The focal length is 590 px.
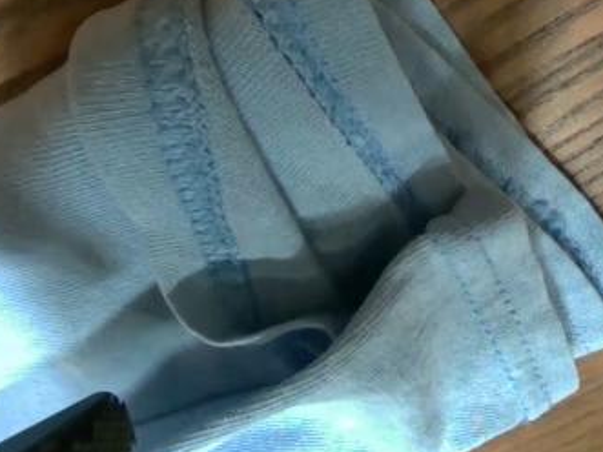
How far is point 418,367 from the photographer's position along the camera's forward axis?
12.4 centimetres

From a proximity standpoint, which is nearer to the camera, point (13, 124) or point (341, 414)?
point (13, 124)

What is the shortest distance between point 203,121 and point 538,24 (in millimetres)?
60

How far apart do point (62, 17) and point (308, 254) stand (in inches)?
2.27

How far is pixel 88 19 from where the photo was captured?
10.1 cm

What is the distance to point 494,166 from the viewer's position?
11.5 cm

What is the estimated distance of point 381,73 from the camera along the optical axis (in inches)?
3.82

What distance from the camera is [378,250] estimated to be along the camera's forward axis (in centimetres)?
11.8

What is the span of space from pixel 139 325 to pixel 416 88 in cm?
7.5

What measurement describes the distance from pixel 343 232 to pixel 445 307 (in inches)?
1.02

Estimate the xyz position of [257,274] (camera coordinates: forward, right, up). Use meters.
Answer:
(0.118, -0.008, -0.009)

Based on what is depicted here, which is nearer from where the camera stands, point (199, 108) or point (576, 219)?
point (199, 108)

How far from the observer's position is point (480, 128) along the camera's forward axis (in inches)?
4.33

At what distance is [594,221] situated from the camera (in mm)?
124

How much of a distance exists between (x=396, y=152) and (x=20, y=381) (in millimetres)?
98

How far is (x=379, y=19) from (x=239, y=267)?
0.053m

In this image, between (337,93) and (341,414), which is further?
(341,414)

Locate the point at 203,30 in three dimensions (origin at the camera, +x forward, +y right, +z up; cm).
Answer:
(9.5, -1.5, 3.0)

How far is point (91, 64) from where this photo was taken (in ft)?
0.321

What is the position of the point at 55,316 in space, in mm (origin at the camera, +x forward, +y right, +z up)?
(128, -48, -18)

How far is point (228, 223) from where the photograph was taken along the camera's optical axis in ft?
0.365
